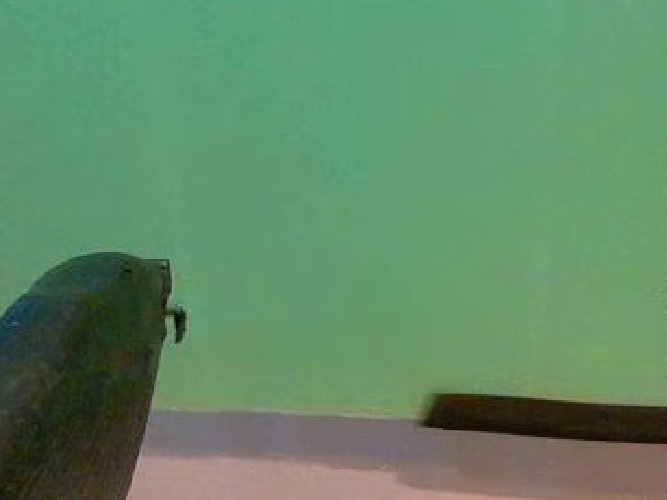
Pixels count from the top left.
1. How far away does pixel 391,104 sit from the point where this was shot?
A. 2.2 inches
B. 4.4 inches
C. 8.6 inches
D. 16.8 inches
C.
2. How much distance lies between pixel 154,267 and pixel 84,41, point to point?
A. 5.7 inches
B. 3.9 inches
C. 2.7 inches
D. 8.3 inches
A.
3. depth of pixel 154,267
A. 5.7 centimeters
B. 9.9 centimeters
B.
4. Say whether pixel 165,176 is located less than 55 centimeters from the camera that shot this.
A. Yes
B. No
A.
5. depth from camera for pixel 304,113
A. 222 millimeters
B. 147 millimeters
A.
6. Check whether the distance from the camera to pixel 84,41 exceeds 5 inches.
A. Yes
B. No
A.
